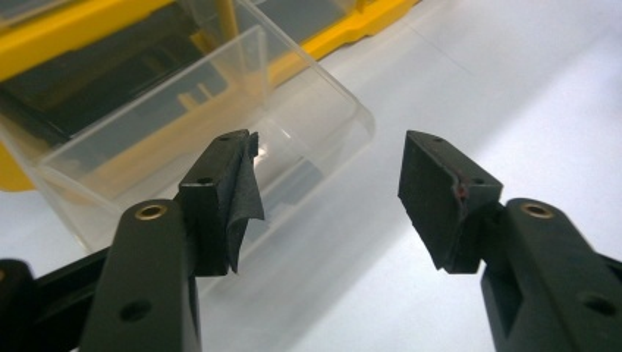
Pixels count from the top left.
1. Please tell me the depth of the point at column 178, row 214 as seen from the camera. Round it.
7 cm
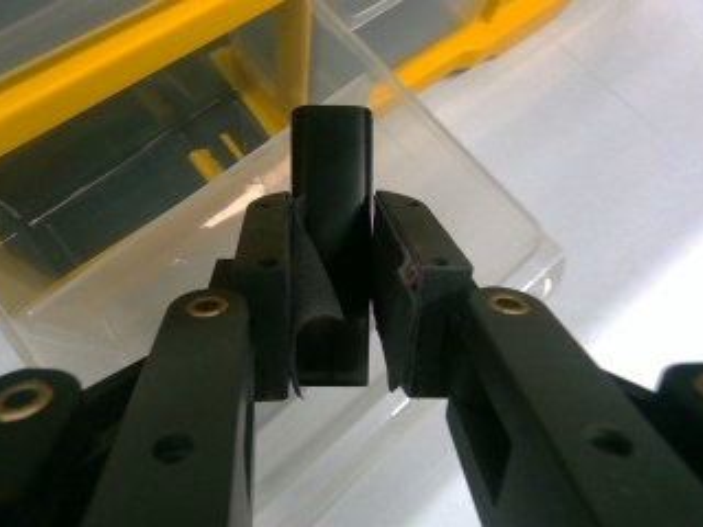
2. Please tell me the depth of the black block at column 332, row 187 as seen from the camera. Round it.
10 cm
